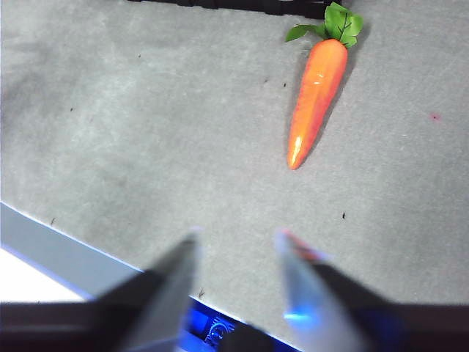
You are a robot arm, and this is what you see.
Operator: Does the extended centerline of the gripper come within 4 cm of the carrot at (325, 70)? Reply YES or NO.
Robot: NO
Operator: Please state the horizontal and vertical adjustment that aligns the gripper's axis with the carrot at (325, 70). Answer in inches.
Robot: right: 3.4 in; up: 2.0 in
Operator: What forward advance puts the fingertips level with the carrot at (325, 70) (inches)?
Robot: 9.4 in
